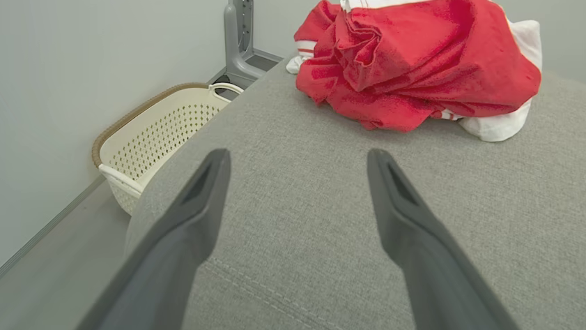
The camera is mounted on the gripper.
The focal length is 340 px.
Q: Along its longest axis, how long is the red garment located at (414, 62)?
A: Somewhere around 20.3 centimetres.
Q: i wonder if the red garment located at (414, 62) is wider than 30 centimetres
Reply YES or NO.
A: NO
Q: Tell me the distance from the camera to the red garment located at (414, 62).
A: Estimated at 27.8 centimetres.
